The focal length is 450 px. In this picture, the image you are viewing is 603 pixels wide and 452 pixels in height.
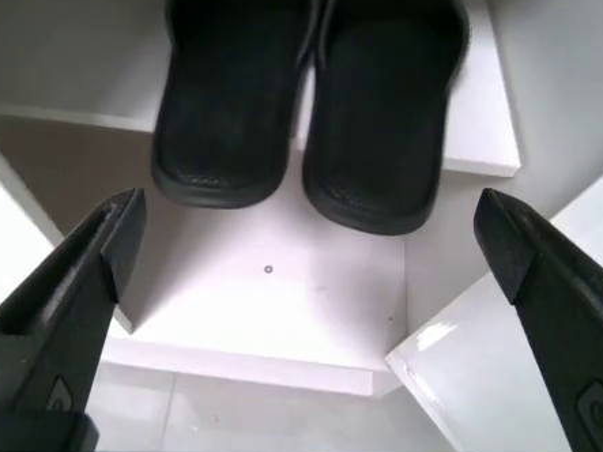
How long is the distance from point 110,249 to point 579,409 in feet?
0.334

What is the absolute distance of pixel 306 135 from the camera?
0.740 feet

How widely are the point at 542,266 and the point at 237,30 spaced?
200mm

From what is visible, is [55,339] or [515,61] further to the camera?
[515,61]

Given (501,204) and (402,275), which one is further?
(402,275)

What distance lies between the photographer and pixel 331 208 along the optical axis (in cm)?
21.3

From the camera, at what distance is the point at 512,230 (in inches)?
4.33

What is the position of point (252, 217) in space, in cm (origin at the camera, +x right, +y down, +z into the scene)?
(-4.6, -0.8, 42.0)

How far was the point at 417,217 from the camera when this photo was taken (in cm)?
21.2

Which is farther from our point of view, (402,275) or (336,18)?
(402,275)

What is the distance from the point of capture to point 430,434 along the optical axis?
484mm

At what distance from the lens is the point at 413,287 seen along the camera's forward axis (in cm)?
38.8

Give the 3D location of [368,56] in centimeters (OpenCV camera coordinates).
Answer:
(3.5, -9.0, 23.6)

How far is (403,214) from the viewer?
8.23 inches

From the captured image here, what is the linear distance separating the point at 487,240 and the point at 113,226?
97mm

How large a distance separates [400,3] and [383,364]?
0.912 feet

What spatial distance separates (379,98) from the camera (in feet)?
0.749

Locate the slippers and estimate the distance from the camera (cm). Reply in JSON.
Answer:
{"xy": [375, 104], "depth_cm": 22.7}
